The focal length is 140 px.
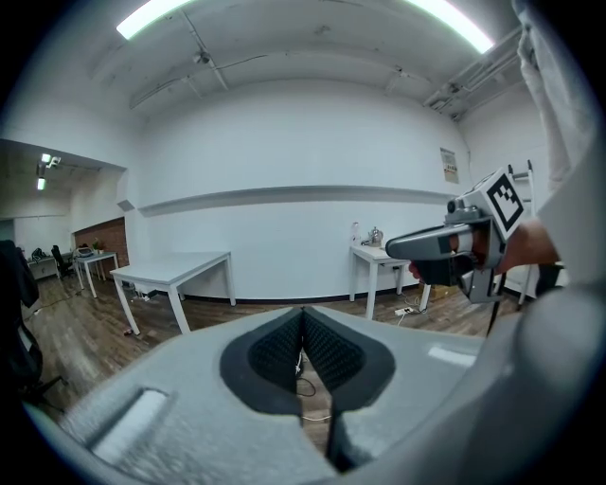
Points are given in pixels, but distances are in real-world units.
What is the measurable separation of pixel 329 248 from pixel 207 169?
1.828 m

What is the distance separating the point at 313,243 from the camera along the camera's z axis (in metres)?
1.767

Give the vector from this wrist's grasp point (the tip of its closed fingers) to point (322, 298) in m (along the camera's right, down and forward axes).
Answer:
(0.259, 0.759, 1.740)

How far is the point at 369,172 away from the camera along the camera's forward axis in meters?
1.543

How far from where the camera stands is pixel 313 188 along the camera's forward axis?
1627 millimetres

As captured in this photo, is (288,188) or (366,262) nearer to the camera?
(288,188)

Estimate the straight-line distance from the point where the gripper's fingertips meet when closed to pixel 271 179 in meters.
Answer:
1.625

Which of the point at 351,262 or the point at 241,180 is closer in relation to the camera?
the point at 241,180

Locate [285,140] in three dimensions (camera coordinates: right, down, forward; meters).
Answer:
(-0.200, -1.149, 1.468)

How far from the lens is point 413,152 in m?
1.518

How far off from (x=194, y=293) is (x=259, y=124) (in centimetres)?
252.3

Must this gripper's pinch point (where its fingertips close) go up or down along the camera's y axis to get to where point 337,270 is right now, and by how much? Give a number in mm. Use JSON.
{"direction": "down", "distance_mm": 356}

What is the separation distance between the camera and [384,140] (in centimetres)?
149.4

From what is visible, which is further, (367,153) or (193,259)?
(367,153)

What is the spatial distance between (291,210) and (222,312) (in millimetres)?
1595

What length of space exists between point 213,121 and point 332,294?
2.840m

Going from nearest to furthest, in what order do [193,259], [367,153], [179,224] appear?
1. [193,259]
2. [367,153]
3. [179,224]

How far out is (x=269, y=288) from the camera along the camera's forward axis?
1.822 meters

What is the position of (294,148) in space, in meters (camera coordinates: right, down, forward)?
(-0.100, -1.048, 1.484)

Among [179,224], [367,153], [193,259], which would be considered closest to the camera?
[193,259]

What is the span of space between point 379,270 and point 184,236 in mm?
2801

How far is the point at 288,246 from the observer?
5.780ft

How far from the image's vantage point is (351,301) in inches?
71.13

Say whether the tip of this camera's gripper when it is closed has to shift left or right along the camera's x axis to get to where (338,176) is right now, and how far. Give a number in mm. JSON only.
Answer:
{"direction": "right", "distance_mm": 402}

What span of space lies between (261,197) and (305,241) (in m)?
0.760

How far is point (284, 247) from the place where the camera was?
1.762 metres

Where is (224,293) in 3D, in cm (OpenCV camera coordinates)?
(-110.4, 76.8, 181.7)
